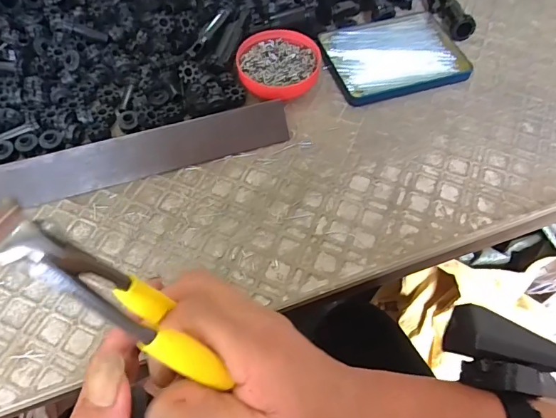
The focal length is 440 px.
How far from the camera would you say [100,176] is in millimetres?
357

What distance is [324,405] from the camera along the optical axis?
0.196 meters

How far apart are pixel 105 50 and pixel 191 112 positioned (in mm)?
102

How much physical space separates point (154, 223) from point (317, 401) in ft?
0.660

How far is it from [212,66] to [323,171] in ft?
0.476

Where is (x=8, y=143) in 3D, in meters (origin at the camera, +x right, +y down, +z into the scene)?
(-0.228, -0.055, 0.375)

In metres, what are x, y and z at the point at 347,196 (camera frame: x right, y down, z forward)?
(0.056, -0.010, 0.356)

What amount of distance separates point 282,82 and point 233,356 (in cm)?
30.3

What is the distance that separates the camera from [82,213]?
13.66 inches

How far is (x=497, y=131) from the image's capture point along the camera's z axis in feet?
1.306

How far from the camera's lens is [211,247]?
33.0cm

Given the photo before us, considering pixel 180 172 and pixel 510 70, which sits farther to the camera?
pixel 510 70

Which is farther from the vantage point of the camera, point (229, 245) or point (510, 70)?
point (510, 70)

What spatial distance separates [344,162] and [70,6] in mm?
305

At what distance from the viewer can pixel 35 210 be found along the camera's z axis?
13.52 inches

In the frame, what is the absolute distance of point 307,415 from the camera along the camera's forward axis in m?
0.186

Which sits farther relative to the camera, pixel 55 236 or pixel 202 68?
pixel 202 68

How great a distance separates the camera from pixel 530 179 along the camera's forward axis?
1.210 ft

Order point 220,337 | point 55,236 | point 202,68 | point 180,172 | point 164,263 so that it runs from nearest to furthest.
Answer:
point 55,236, point 220,337, point 164,263, point 180,172, point 202,68

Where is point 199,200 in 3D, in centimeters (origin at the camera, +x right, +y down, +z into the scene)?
(-6.3, -0.6, 35.4)

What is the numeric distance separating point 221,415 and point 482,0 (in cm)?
53.7

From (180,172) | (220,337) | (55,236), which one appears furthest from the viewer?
(180,172)

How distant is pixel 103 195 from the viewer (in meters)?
0.357
